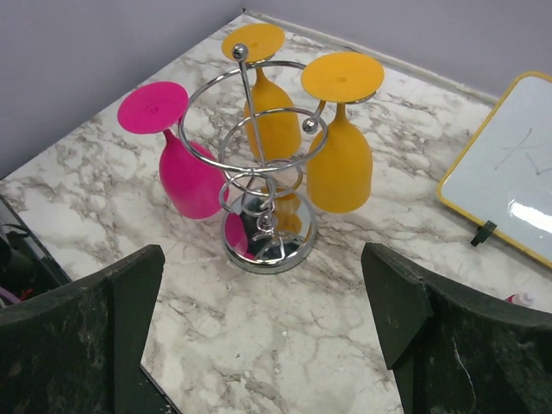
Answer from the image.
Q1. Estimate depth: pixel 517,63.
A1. 0.584m.

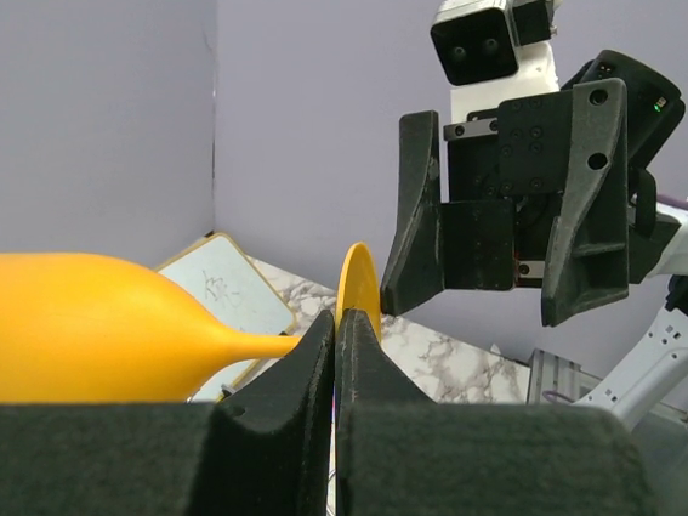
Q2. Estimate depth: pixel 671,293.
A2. 0.508m.

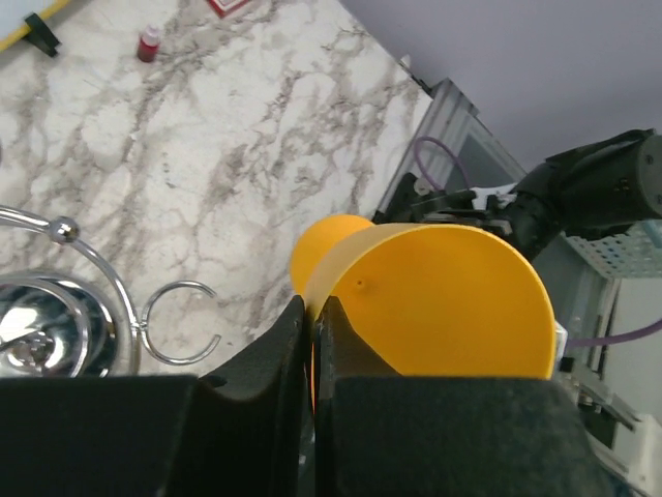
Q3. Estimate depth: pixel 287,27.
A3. 0.569m.

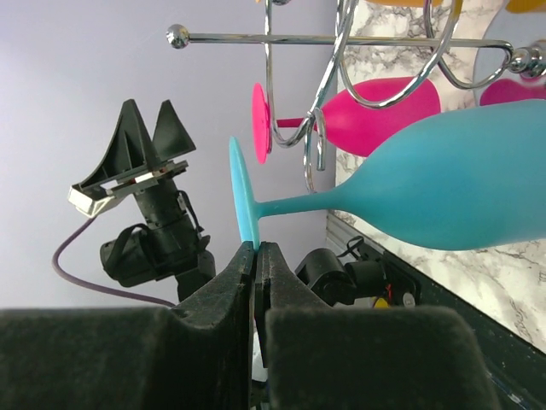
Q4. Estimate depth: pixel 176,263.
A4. 0.467m.

